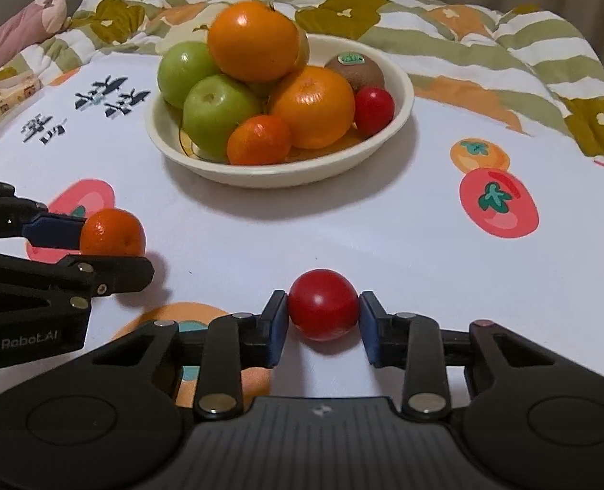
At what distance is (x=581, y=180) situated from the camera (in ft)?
0.694

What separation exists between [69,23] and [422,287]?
4.315 feet

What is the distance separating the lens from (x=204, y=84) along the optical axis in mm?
208

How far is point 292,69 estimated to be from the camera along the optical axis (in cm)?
21.1

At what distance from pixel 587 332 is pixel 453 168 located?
0.141 meters

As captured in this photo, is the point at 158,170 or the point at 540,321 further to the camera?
the point at 158,170

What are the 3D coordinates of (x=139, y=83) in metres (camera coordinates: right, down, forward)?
(-0.181, -0.172, 0.331)

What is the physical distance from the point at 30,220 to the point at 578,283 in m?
0.301

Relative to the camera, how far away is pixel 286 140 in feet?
0.636

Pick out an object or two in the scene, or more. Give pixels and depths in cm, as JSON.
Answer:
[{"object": "small red fruit", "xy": [373, 108], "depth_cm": 21.4}, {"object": "kiwi", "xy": [356, 69], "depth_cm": 23.0}, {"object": "flowered quilt", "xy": [459, 26], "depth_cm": 75.2}, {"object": "cream bowl", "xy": [399, 122], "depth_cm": 20.4}]

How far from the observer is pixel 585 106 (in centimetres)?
53.9

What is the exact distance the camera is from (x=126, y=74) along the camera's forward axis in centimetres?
35.1

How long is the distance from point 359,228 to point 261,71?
0.361ft

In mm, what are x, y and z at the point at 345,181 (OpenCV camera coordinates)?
(27, -40, 222)

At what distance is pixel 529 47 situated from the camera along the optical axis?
0.674 meters

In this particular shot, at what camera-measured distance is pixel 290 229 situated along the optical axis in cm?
20.4

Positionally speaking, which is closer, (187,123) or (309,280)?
(309,280)

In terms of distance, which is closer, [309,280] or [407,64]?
[309,280]
